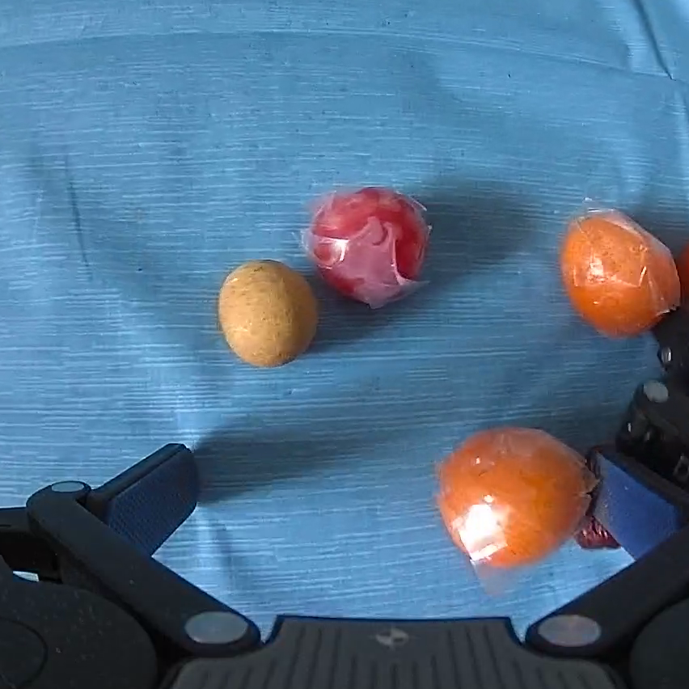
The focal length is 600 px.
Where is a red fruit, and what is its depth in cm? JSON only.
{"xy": [366, 239], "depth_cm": 15.1}
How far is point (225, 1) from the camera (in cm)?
18.7
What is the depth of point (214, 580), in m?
0.140
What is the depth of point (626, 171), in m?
0.204
